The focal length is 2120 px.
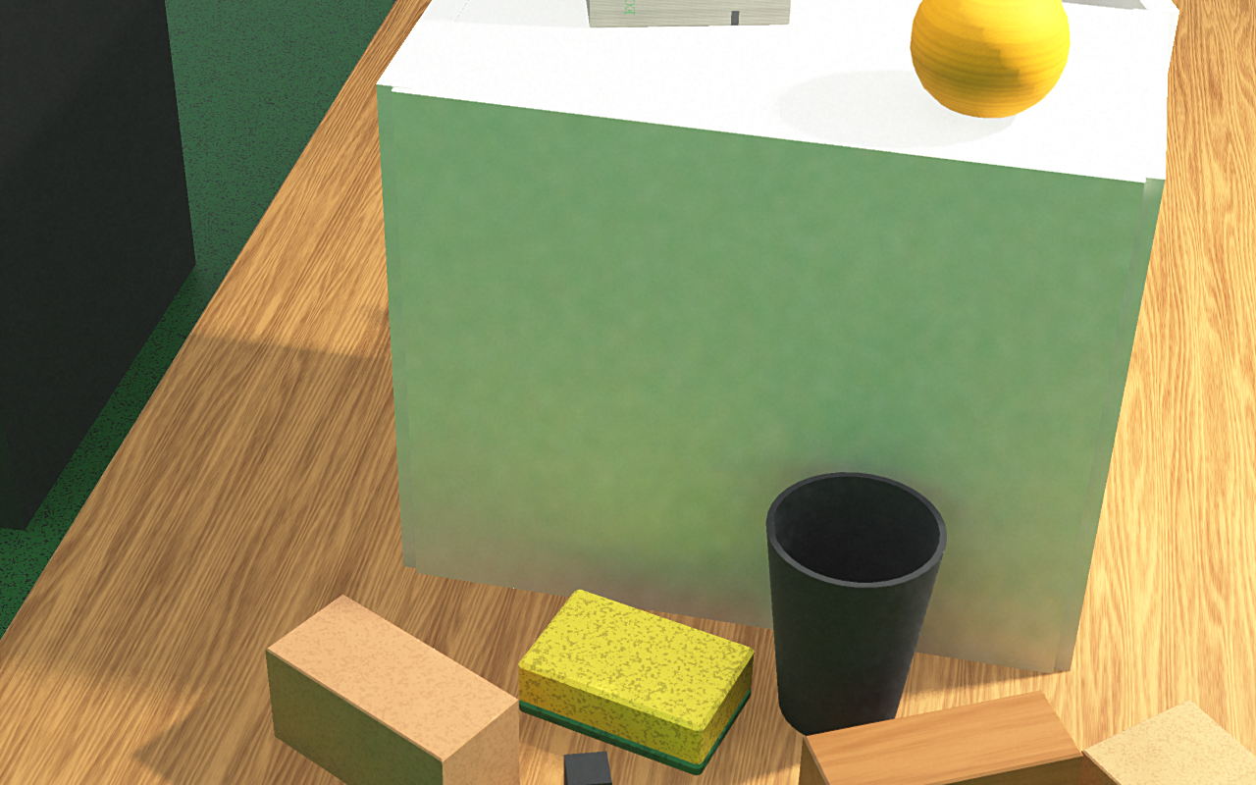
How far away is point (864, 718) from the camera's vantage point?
3.048ft

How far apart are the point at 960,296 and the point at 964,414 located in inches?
2.34

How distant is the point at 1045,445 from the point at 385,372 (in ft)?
1.33

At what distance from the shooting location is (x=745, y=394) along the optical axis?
3.034 ft

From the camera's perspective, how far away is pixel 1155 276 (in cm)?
125.7

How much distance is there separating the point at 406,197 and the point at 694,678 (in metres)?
0.24

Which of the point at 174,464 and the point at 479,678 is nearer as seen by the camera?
the point at 479,678

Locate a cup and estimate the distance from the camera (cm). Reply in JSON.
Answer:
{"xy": [845, 623], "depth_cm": 88.6}

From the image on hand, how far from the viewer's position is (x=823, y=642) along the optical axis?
0.90 meters

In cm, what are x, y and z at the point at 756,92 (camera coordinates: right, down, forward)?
(5.3, -12.4, 87.9)

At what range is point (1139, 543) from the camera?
1.06 m

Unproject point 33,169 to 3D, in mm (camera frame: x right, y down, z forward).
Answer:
(-648, -244, 2313)

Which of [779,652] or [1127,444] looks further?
[1127,444]

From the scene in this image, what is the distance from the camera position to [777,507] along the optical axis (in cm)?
91.2

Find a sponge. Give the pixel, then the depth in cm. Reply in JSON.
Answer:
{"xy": [636, 681], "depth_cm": 92.7}

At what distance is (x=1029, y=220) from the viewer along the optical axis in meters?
0.85

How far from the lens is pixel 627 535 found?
985 millimetres

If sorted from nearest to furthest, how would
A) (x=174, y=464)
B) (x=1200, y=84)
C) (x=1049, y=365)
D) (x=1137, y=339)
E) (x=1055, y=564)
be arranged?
(x=1049, y=365) < (x=1055, y=564) < (x=174, y=464) < (x=1137, y=339) < (x=1200, y=84)

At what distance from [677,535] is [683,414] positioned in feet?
0.23
